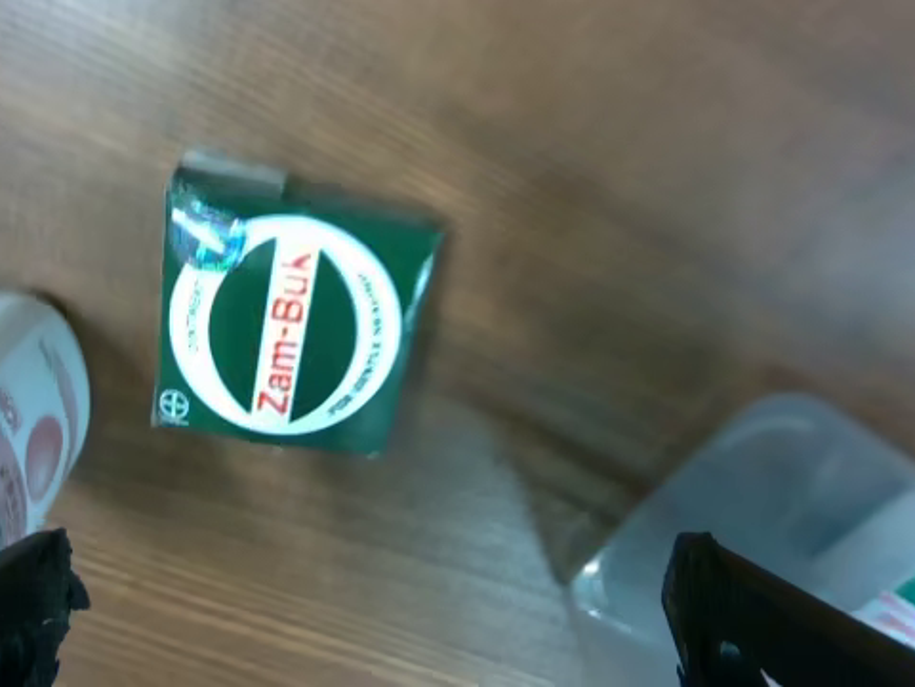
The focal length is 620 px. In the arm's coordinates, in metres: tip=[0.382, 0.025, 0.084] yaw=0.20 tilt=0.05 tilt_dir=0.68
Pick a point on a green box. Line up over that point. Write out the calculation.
Green box: pixel (292, 325)
Where the gripper would land: (358, 366)
Error right in the image ≈ -0.016 m
Error up in the image ≈ 0.011 m
Image right, in the arm's axes = (cos(yaw), sin(yaw)) = (cos(0.20), sin(0.20)) = (0.980, 0.199)
Image up, in the arm's axes = (-sin(yaw), cos(yaw)) = (-0.199, 0.980)
Move = error right * image right + error up * image up = -0.016 * (0.980, 0.199) + 0.011 * (-0.199, 0.980) = (-0.018, 0.008) m
New position = tip + move = (0.382, 0.025) + (-0.018, 0.008) = (0.364, 0.033) m
Distance to move = sqrt((-0.018)^2 + 0.008^2) = 0.01970 m
Lined up before moving (within 0.02 m)? 0.01970 < 0.02, so yes
